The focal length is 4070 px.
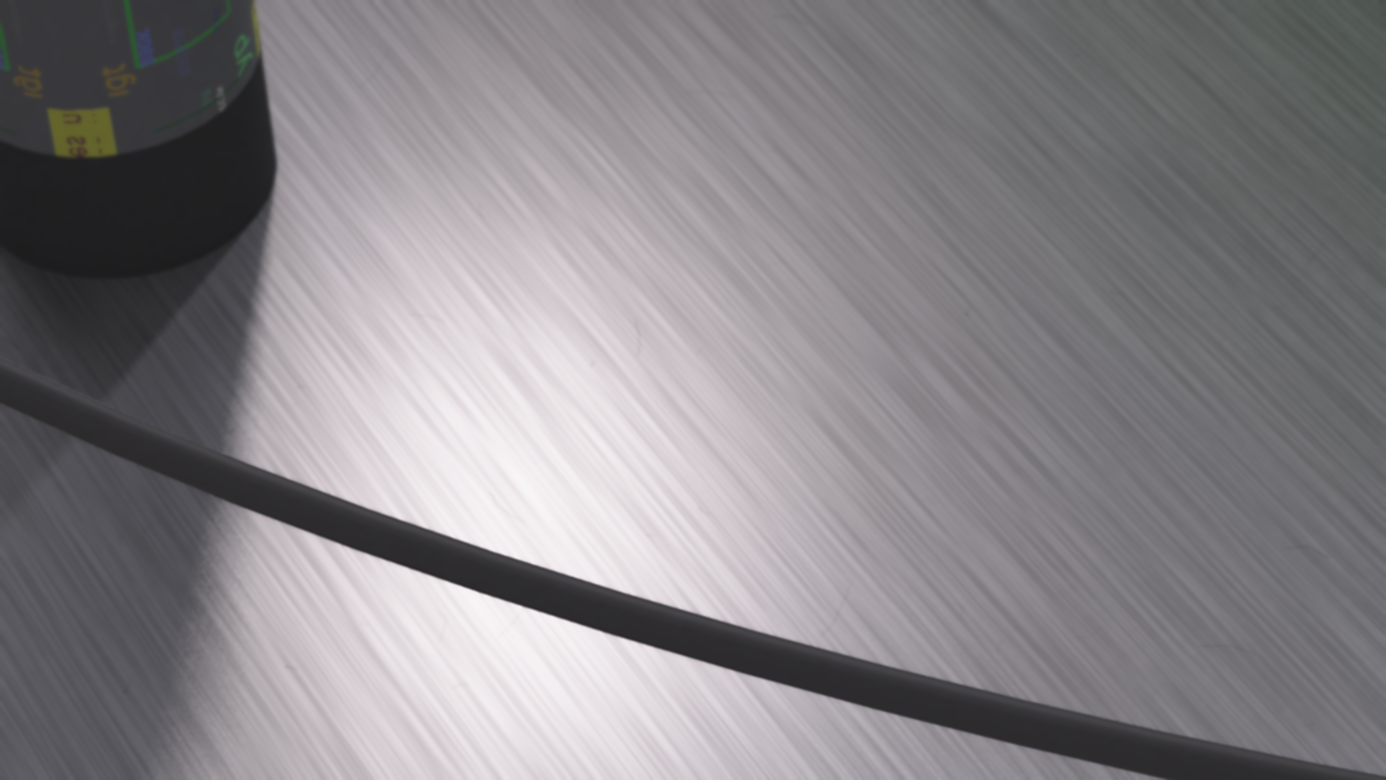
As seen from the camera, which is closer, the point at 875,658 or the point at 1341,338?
the point at 875,658

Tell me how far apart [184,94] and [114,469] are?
9.1cm

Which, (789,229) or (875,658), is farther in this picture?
(789,229)

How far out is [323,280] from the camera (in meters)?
0.988

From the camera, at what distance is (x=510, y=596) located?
0.605m

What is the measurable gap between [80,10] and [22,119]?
40 mm

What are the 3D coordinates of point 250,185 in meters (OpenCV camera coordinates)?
(-0.108, -0.050, 0.997)

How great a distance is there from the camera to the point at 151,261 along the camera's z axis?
98.9 cm

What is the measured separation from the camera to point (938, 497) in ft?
3.051

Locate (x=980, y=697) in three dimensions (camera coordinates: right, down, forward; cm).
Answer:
(4.1, 4.4, 58.3)

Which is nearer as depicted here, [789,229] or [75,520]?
[75,520]

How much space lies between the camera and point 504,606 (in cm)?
91.1

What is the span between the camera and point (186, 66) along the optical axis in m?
0.955

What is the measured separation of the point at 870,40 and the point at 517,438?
16.5 centimetres

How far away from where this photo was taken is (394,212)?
100.5 cm

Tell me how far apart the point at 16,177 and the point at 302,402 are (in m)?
0.090

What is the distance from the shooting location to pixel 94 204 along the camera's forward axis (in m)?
0.974

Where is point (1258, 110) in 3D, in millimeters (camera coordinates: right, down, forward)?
(142, -70, 1021)

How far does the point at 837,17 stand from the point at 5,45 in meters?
0.226

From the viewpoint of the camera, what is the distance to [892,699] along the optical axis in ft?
1.924

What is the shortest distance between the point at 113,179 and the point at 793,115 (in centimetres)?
17.4
